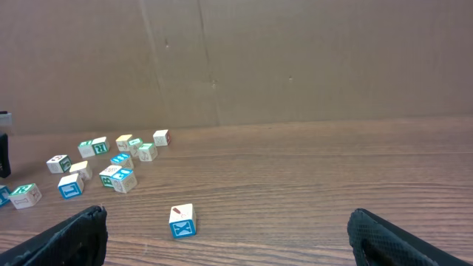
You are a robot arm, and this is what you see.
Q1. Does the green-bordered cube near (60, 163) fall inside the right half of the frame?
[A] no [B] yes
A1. A

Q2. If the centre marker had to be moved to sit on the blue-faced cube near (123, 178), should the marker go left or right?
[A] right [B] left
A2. B

